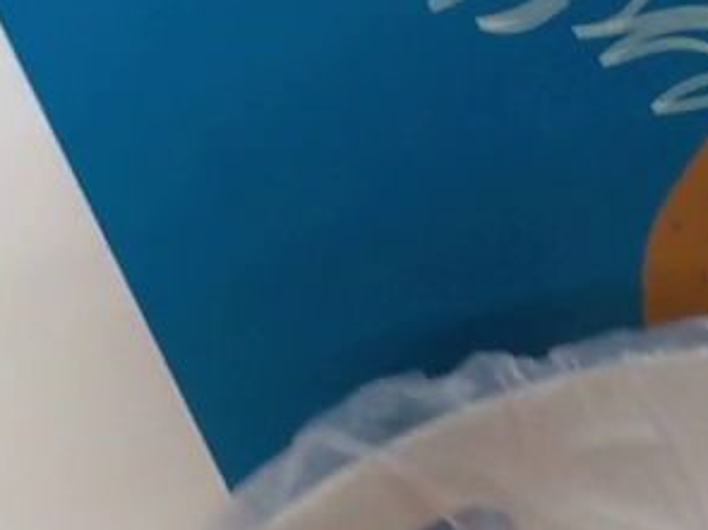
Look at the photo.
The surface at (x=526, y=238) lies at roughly 29 centimeters from the camera.
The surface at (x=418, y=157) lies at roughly 26 centimeters from the camera.
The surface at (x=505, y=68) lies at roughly 25 centimeters from the camera.
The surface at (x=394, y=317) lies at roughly 29 centimeters from the camera.
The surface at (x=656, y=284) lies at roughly 31 centimeters from the camera.
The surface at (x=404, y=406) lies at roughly 21 centimeters from the camera.
